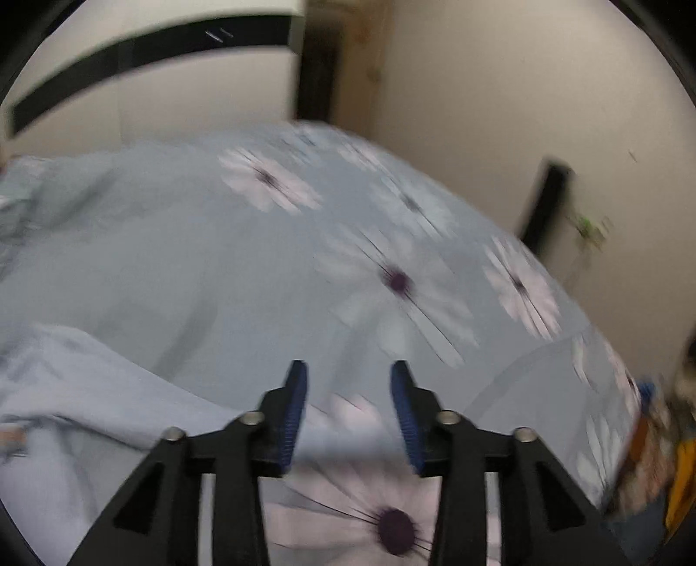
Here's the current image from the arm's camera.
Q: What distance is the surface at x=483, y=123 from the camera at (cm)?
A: around 130.5 cm
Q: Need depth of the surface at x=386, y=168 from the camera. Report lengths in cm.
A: around 62.3 cm
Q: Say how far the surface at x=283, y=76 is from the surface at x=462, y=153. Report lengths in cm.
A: around 129.7 cm
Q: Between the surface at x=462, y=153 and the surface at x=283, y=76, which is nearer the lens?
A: the surface at x=283, y=76
